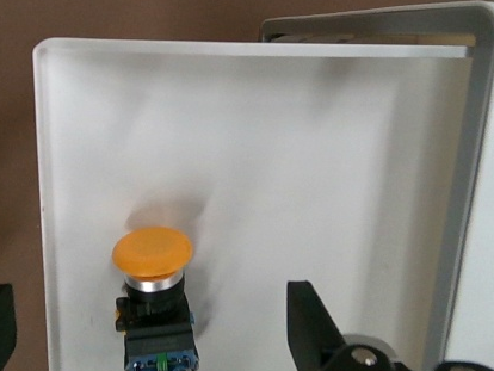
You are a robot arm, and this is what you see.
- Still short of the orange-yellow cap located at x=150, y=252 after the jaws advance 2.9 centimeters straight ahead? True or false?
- true
